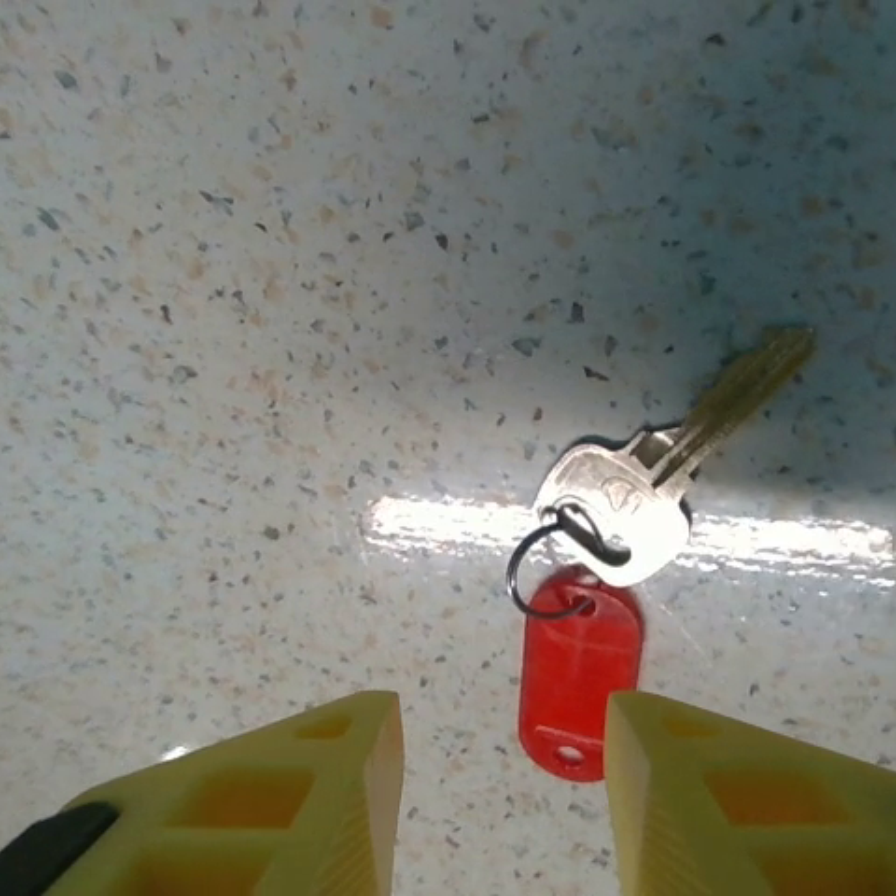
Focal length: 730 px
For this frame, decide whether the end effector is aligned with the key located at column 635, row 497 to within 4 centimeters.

yep

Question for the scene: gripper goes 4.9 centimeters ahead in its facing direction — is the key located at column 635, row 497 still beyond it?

nope

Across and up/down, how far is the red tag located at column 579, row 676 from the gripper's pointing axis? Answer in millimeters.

It's 15 millimeters to the right and 26 millimeters down in the gripper's frame.

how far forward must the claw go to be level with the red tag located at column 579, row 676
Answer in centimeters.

Approx. 4 centimeters.

